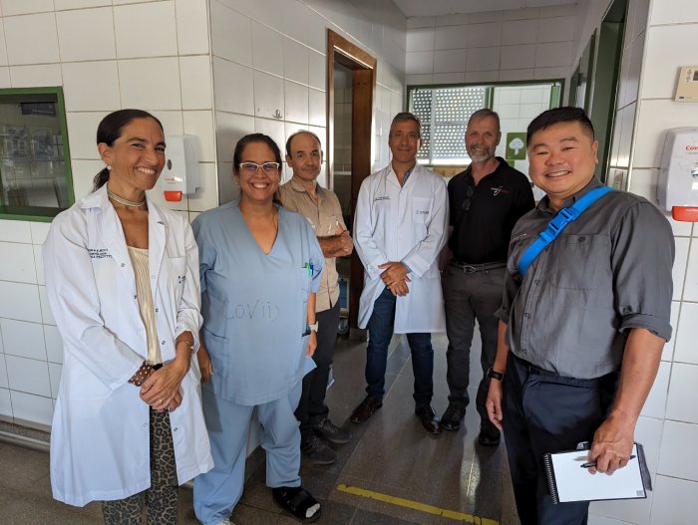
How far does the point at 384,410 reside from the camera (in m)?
2.78

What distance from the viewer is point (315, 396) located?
243cm

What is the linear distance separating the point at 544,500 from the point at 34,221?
95.0 inches

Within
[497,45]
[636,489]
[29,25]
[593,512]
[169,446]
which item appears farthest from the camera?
[497,45]

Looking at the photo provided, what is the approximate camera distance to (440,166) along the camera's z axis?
5.04 metres

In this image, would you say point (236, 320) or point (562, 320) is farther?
point (236, 320)

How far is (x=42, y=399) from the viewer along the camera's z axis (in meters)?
2.43

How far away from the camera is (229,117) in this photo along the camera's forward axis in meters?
1.93

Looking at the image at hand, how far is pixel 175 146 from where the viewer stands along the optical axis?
182 centimetres

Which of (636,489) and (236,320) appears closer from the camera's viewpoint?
(636,489)

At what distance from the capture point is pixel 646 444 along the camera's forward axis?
1.64 meters

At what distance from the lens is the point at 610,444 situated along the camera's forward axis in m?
1.16

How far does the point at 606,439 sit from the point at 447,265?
1.48 meters

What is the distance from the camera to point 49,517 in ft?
6.31

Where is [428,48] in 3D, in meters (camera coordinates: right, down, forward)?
(0.76, -2.06, 4.49)

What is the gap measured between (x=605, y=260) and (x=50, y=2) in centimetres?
233

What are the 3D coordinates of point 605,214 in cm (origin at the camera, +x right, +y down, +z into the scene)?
(66, -12, 120)

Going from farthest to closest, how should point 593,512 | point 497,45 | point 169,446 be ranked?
point 497,45 → point 593,512 → point 169,446

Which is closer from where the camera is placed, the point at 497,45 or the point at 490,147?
the point at 490,147

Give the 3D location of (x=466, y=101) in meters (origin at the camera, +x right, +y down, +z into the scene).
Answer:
(1.22, -1.68, 4.85)

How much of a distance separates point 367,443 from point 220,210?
1.48 meters

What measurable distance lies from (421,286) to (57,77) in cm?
198

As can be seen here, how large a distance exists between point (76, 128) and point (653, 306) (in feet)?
7.40
